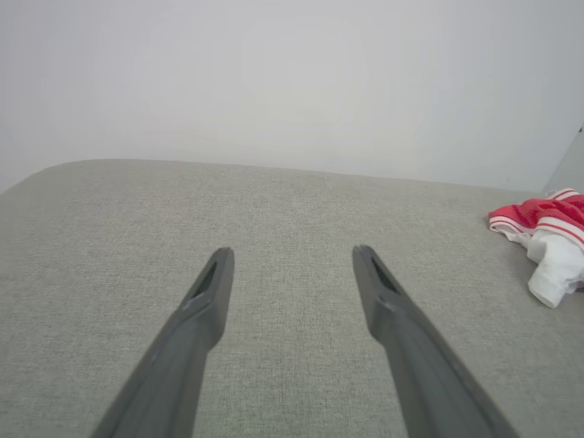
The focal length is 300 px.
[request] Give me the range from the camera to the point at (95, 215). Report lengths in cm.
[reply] Depth: 31.8 cm.
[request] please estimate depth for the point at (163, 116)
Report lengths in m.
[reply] Depth: 0.525 m.
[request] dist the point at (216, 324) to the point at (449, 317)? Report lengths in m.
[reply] 0.220 m or so.
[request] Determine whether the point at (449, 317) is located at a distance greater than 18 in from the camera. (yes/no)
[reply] No
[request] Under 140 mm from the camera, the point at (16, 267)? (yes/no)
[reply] No
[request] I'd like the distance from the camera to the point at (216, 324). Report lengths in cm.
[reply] 8.6 cm, roughly.
